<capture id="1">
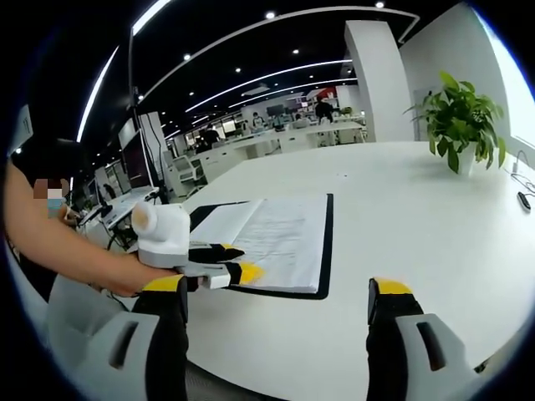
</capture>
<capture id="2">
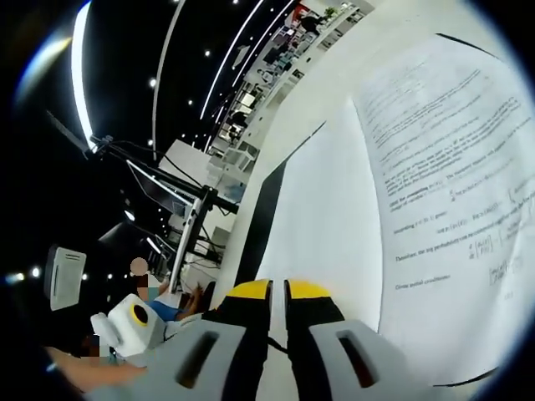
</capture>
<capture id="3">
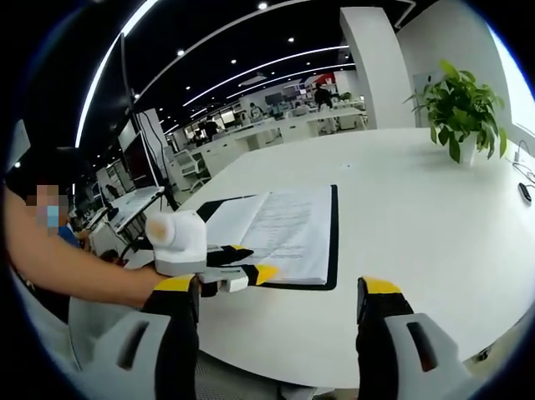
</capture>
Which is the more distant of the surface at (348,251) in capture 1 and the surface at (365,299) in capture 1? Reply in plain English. Seen from the camera, of the surface at (348,251) in capture 1 and the surface at (365,299) in capture 1 the further one is the surface at (348,251) in capture 1.
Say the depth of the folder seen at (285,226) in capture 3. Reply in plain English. Looking through the camera, the folder seen at (285,226) in capture 3 is about 369 mm away.
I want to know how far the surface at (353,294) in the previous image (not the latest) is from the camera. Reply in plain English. The distance between the lens and the surface at (353,294) in the previous image (not the latest) is 95 mm.
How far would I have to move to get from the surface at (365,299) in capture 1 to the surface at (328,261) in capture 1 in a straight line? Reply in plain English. Straight-line distance, the surface at (365,299) in capture 1 to the surface at (328,261) in capture 1: 92 mm.
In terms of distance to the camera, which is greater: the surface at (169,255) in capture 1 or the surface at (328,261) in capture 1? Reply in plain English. Of the surface at (169,255) in capture 1 and the surface at (328,261) in capture 1, the one farther from the camera is the surface at (328,261) in capture 1.
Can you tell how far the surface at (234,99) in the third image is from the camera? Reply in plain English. The z-distance from the camera to the surface at (234,99) in the third image is 5416 mm.
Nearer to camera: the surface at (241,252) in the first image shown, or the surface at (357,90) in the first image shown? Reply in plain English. Comparing how far the surface at (241,252) in the first image shown and the surface at (357,90) in the first image shown are from the camera, the nearer is the surface at (241,252) in the first image shown.
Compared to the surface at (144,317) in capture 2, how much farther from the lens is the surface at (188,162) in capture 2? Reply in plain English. Relative to the camera, the surface at (188,162) in capture 2 is deeper than the surface at (144,317) in capture 2 by 3921 mm.
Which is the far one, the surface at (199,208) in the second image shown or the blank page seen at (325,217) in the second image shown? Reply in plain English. Between the surface at (199,208) in the second image shown and the blank page seen at (325,217) in the second image shown, the more distant from the lens is the surface at (199,208) in the second image shown.
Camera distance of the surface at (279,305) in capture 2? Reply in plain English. The distance between the lens and the surface at (279,305) in capture 2 is 162 mm.
